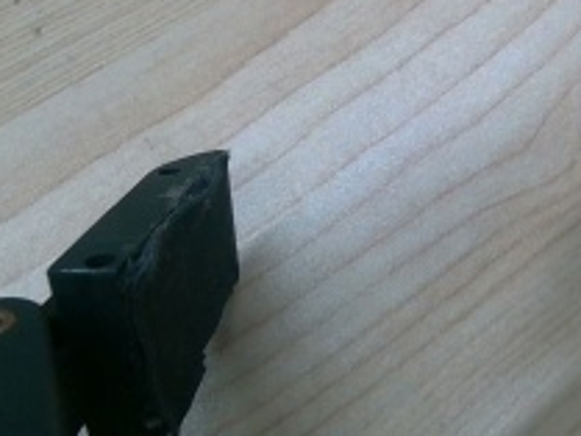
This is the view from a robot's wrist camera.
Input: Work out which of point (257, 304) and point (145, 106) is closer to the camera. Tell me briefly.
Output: I'd say point (257, 304).
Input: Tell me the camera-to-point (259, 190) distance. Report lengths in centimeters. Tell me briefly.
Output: It's 11.3 centimetres away.
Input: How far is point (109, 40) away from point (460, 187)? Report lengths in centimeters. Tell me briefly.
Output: Around 7.9 centimetres.
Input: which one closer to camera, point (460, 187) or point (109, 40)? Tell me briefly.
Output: Closer: point (460, 187)
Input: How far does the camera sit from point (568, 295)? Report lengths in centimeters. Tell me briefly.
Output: It's roughly 9.6 centimetres from the lens.
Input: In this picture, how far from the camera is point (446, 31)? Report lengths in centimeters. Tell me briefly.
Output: Maybe 12.2 centimetres.
